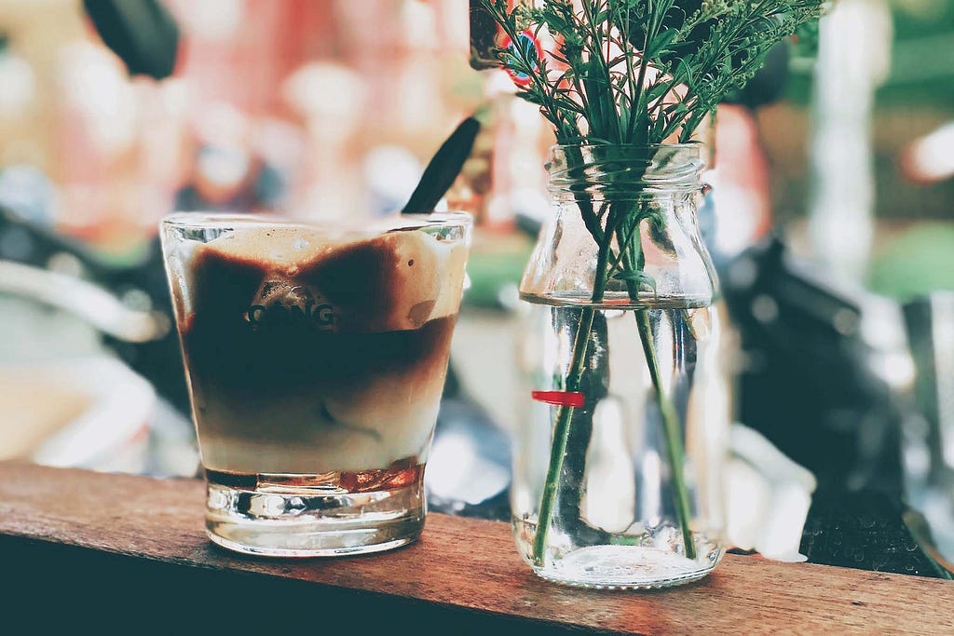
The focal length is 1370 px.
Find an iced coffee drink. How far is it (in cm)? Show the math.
Location: (314, 371)
Opposite edges: (311, 554), (317, 225)
Span in the image = sqrt((317 - 311)**2 + (554 - 225)**2) = 329 px
Real span ~ 9.3 cm
Depth = focal length * real span / span in the image = 1370 * 9.3 / 329 = 38.7 cm
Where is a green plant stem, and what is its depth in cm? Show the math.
Location: (573, 386)
Opposite edges: (542, 563), (617, 206)
Span in the image = sqrt((617 - 542)**2 + (563 - 206)**2) = 365 px
Real span ~ 9.8 cm
Depth = focal length * real span / span in the image = 1370 * 9.8 / 365 = 36.8 cm
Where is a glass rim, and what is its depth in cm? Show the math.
Location: (317, 224)
Opposite edges: (159, 222), (471, 222)
Span in the image = 471 - 159 = 312 px
Real span ~ 8.9 cm
Depth = focal length * real span / span in the image = 1370 * 8.9 / 312 = 39.1 cm
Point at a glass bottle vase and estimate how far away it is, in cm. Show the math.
Location: (622, 376)
Opposite edges: (619, 587), (622, 148)
Span in the image = sqrt((622 - 619)**2 + (587 - 148)**2) = 439 px
Real span ~ 11.8 cm
Depth = focal length * real span / span in the image = 1370 * 11.8 / 439 = 36.8 cm
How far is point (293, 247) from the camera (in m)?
0.38
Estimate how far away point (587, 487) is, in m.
0.37
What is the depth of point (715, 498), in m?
0.38
